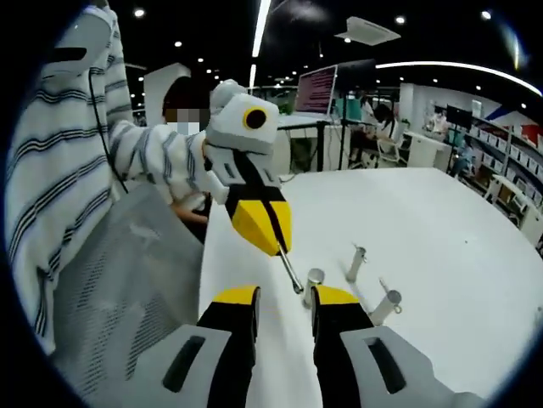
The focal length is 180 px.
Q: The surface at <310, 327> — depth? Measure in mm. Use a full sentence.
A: The z-distance from the camera to the surface at <310, 327> is 187 millimetres.
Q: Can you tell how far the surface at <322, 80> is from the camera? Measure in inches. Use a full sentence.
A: In this image, the depth of the surface at <322, 80> is roughly 23.8 inches.
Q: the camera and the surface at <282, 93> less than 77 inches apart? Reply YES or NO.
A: NO
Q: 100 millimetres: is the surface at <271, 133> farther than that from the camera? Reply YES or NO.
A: YES
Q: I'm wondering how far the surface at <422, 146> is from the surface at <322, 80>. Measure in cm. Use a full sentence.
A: The distance from the surface at <322, 80> to the surface at <422, 146> is 300.5 centimetres.
